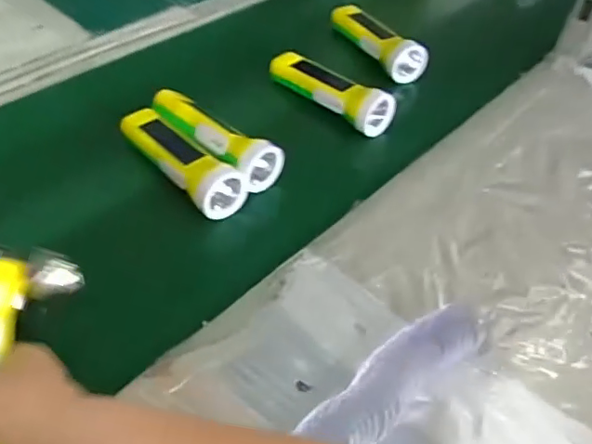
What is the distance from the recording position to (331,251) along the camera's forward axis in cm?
52.6

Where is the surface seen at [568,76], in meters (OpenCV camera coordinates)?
(0.386, -0.206, 0.770)

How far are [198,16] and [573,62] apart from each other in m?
0.55

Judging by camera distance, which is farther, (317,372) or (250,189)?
(250,189)

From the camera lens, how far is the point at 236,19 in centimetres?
81.1

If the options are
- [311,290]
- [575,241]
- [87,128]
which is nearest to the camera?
[311,290]

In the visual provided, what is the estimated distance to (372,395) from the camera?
0.42 meters

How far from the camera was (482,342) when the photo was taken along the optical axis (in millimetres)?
451

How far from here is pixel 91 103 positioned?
66.5cm

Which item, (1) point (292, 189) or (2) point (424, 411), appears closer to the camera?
(2) point (424, 411)

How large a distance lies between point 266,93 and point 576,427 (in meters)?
0.52

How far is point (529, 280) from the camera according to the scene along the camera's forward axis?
52.5 cm

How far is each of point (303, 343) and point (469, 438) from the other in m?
0.15

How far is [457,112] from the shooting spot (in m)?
0.81

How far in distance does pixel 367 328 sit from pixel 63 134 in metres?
0.41

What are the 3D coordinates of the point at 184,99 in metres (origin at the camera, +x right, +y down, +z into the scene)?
(-0.126, -0.138, 0.613)

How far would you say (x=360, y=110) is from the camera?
2.092ft

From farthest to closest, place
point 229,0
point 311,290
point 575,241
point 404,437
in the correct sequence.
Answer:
point 229,0
point 575,241
point 311,290
point 404,437

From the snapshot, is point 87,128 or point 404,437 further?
point 87,128

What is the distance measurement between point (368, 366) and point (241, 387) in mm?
103

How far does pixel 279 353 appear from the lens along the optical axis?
0.45 meters

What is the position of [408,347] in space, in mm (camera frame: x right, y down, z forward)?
(92, 103, 444)

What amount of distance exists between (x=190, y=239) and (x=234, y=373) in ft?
0.58
